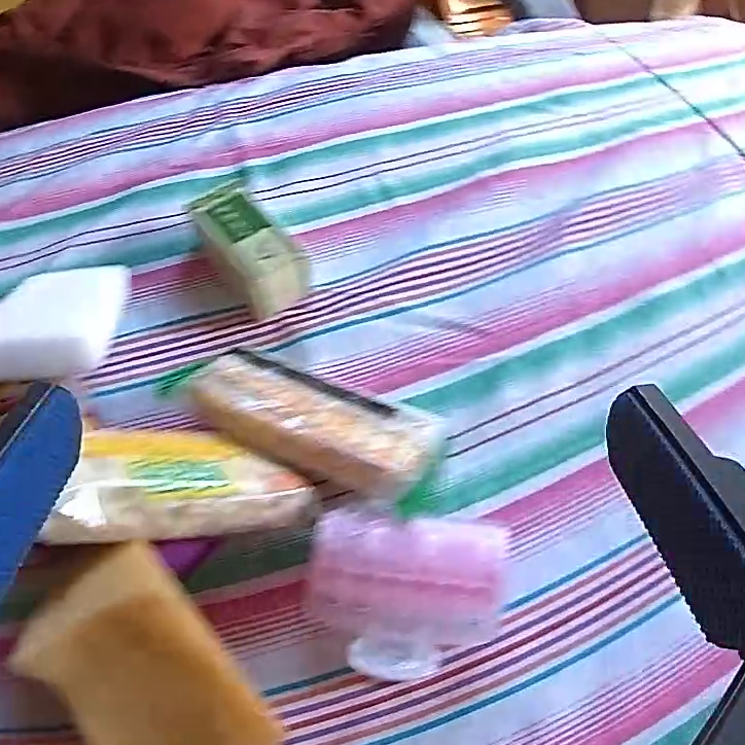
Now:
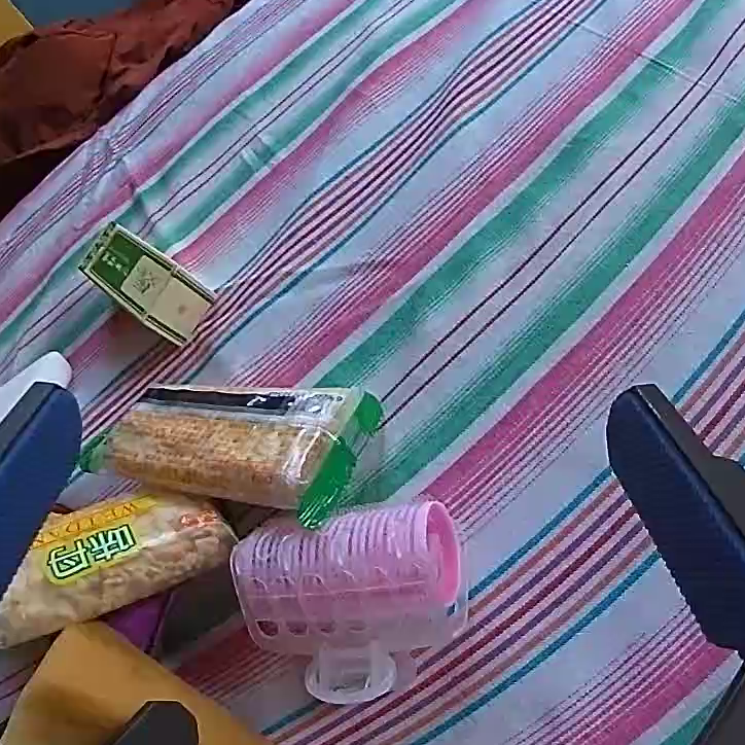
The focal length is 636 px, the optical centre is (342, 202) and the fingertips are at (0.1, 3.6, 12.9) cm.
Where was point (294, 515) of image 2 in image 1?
[379, 505]
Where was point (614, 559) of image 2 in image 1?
[608, 617]
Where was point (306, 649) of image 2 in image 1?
[351, 624]
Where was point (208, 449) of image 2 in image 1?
[315, 423]
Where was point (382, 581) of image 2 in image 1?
[457, 577]
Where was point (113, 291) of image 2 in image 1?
[222, 244]
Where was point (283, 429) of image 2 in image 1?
[389, 430]
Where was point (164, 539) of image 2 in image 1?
[254, 488]
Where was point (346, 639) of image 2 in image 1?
[397, 622]
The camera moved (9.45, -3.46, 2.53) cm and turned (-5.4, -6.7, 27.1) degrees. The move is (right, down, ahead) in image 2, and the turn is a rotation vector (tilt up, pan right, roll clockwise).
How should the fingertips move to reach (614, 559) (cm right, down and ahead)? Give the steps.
Match in image 1: (608, 617)
Lens distortion: too large to triangulate
Depth by eye ≈ 15.3 cm
Right of the camera ≈ 8.0 cm
Down from the camera ≈ 10.5 cm
Offset = (right, down, depth) − fingertips = (8.0, 10.5, 15.3) − (0.1, 3.6, 12.9) = (7.9, 6.9, 2.4) cm
Between the fingers? no
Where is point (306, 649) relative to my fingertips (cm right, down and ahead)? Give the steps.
Match in image 1: (351, 624)
Lens distortion: too large to triangulate
Depth by eye ≈ 15.8 cm
Right of the camera ≈ -1.1 cm
Down from the camera ≈ 13.6 cm
Offset = (right, down, depth) − fingertips = (-1.1, 13.6, 15.8) − (0.1, 3.6, 12.9) = (-1.2, 10.0, 2.9) cm
Between the fingers? no
